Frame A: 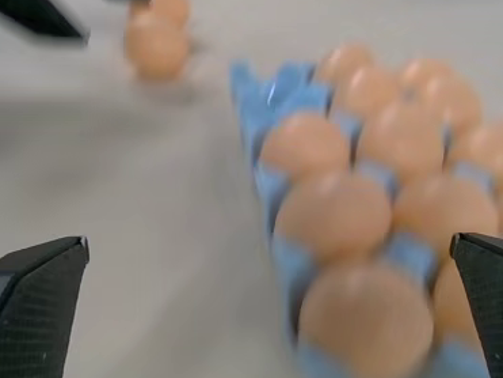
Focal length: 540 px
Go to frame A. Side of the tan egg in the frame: right.
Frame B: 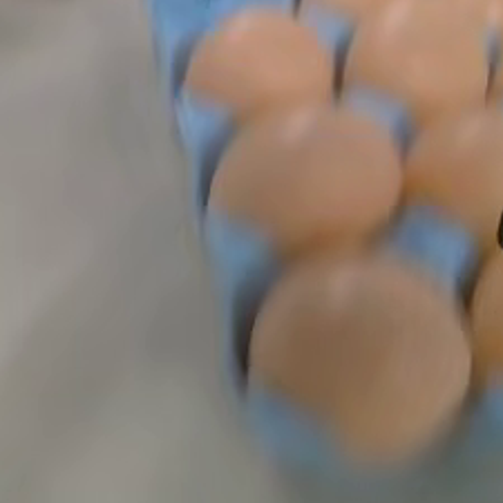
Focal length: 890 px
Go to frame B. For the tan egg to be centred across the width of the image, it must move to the left.
